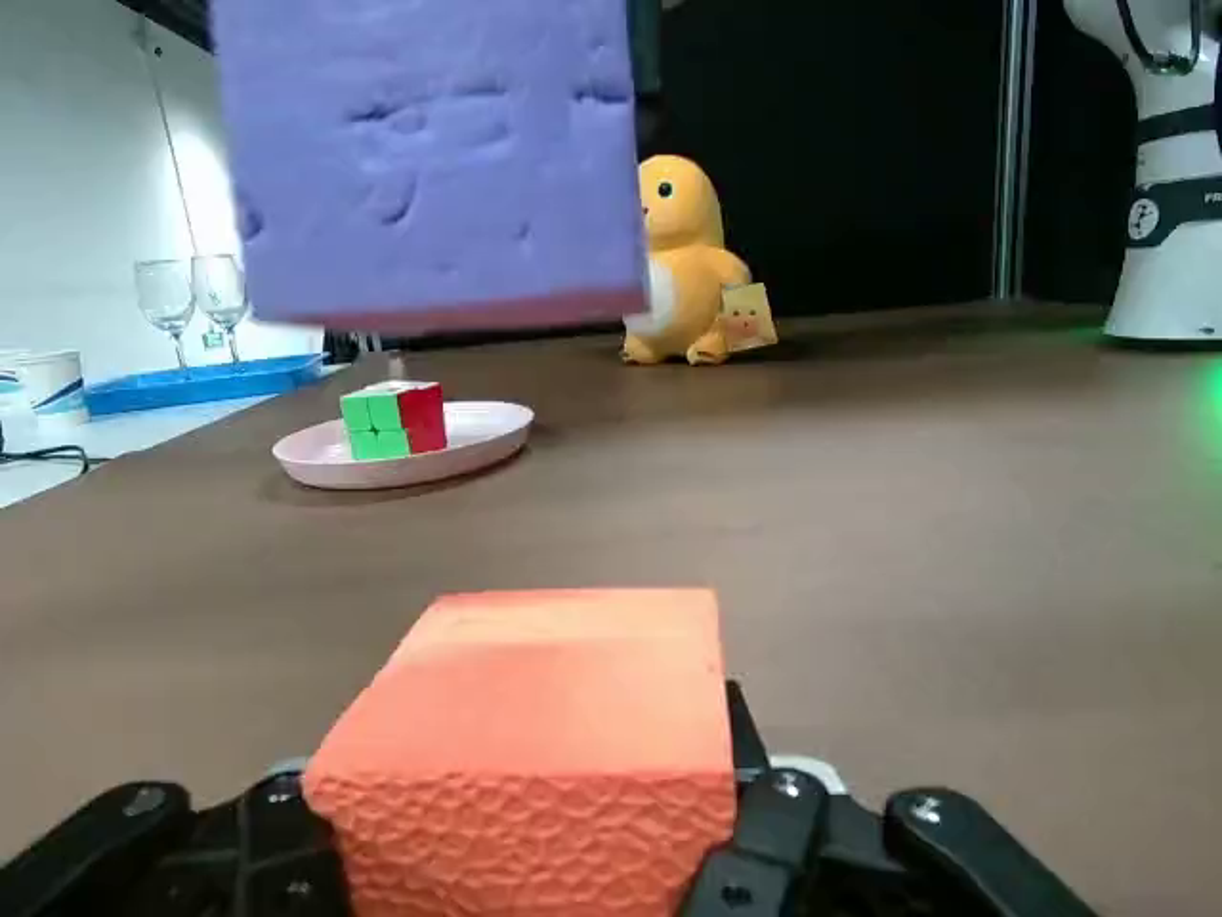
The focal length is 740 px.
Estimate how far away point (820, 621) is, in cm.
25.4
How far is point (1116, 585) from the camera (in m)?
0.259
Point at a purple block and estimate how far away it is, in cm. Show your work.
Location: (428, 165)
Opposite edges: (229, 172), (634, 151)
Size in the image = sqrt((634 - 229)^2 + (172 - 151)^2) = 406 px
Physical size: about 4.8 cm
Distance = focal length * physical size / size in the image = 740 * 4.8 / 406 = 8.7 cm
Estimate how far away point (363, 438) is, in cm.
49.9
